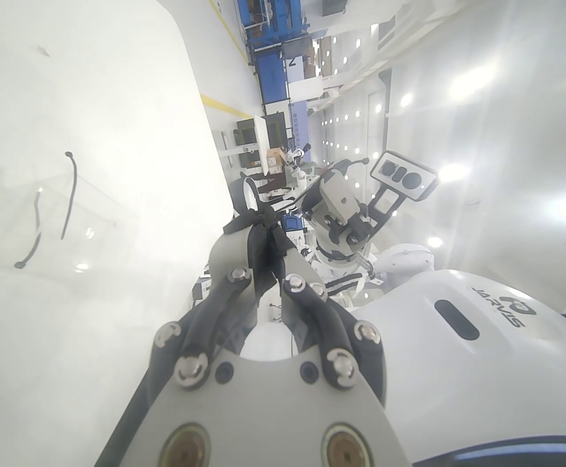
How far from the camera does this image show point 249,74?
4.833 meters

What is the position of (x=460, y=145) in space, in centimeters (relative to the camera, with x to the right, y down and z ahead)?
(340.0, -156.8, 356.4)

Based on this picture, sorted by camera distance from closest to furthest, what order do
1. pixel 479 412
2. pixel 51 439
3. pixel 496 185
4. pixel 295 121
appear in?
pixel 51 439
pixel 479 412
pixel 496 185
pixel 295 121

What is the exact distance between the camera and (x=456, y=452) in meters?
0.237

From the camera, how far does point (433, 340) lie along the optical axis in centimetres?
29.5

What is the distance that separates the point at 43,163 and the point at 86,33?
0.223m

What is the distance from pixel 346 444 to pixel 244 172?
135.48 inches

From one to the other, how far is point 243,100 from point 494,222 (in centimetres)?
495.4

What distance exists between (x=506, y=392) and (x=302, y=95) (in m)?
6.992

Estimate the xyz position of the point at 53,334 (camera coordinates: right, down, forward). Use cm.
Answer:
(-22.7, 10.6, 20.4)

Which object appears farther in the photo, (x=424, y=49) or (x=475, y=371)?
(x=424, y=49)

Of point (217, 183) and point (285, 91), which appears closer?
point (217, 183)

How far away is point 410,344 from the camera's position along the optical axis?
1.009 feet

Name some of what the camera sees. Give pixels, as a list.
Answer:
- clear shallow tray (101, 208)

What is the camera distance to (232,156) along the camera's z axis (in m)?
2.952

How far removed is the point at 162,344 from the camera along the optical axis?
0.229ft

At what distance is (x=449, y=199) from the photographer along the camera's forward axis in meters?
3.873

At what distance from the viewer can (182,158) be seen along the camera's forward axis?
0.493 m
